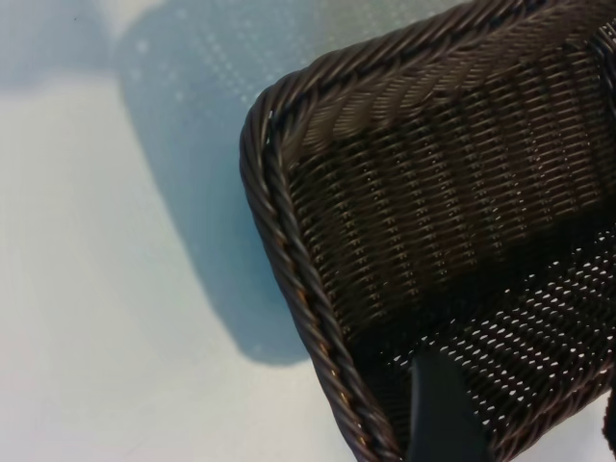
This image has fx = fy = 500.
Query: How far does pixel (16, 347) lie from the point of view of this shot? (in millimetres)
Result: Around 275 millimetres.
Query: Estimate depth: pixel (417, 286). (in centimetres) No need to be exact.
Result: Around 35 centimetres.
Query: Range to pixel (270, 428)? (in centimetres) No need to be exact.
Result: Around 34 centimetres.
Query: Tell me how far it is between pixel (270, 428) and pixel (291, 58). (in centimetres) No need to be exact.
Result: Around 25 centimetres.
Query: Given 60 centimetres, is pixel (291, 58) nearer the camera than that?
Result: Yes.
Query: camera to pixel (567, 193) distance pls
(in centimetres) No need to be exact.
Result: Around 38 centimetres.
